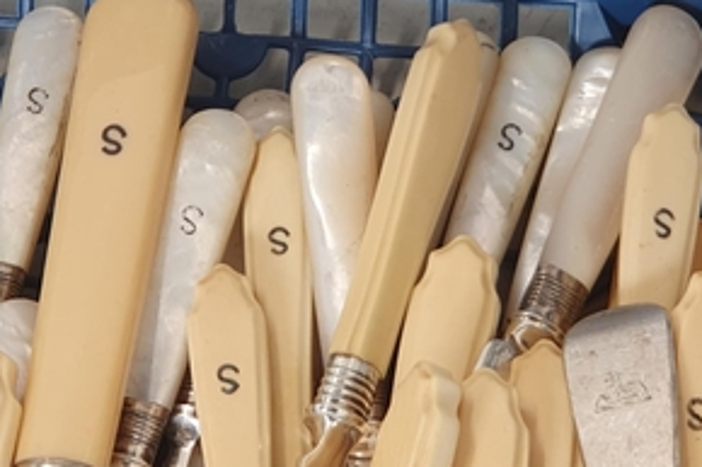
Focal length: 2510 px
- Camera distance of the pearlescent handle located at (x=335, y=175)?
- about 0.581 m
- The pearlescent handle located at (x=335, y=175) is how far from the ivory coloured handle located at (x=105, y=216)?
- about 0.055 m
- How far is it from the surface at (x=487, y=131) over to the surface at (x=548, y=192)?
- about 0.020 m
- Guess how far the ivory coloured handle located at (x=105, y=216) is from the lens.
- about 0.567 m
- Is the surface at (x=548, y=192) nearer than 0.32 m to the camera or not?
- no
- which is nearer, the surface at (x=42, y=27) or the surface at (x=676, y=434)
- the surface at (x=676, y=434)
